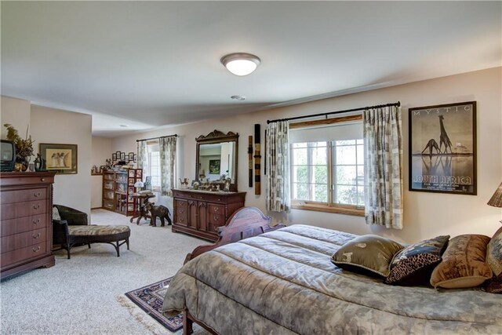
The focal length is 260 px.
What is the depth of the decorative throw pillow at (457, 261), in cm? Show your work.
Opposite edges: (431, 274), (492, 274)
Actual span: about 33.0 cm
Span in pixels = 492 - 431 = 61 px
Depth = focal length * actual span / span in pixels = 260 * 33.0 / 61 = 140.7 cm
